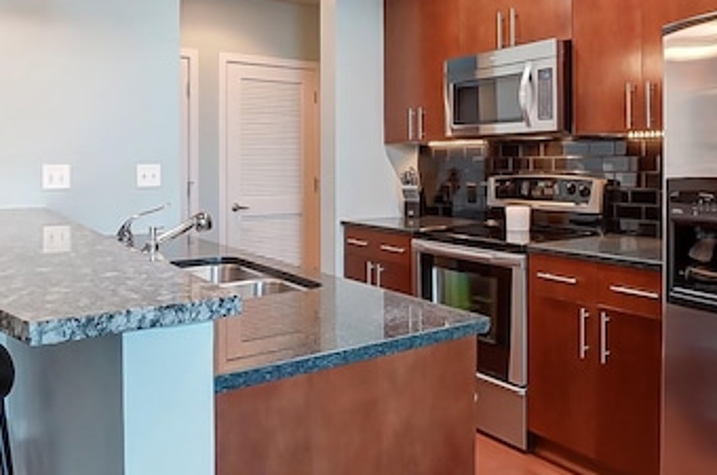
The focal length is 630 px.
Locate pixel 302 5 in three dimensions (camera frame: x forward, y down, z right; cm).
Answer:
(497, -187, -44)

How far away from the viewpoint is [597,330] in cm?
240

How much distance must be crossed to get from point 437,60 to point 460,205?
0.92 metres

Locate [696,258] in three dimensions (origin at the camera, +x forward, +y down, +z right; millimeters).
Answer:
(1908, 65, 1067)

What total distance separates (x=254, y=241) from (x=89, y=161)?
184 cm

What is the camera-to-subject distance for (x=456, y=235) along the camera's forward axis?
3.05m

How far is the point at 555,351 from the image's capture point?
2593mm

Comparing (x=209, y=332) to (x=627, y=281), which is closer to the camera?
(x=209, y=332)

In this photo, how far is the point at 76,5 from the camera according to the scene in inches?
121

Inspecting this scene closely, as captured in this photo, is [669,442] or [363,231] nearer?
[669,442]

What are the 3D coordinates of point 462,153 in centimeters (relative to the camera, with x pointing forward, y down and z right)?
(385, -53, 66)

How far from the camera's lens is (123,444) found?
940mm

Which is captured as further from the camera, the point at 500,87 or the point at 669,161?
the point at 500,87

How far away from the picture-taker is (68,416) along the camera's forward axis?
1377 millimetres

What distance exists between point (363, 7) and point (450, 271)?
184 centimetres

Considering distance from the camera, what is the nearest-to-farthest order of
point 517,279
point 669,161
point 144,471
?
point 144,471
point 669,161
point 517,279

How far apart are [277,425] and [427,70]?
2804 mm

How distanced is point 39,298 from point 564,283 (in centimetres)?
204

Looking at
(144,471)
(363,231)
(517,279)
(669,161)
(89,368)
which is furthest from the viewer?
(363,231)

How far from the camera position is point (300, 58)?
16.4 feet

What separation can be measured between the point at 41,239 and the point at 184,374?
875 millimetres

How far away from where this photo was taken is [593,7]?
2612mm

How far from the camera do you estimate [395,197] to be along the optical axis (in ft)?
13.4
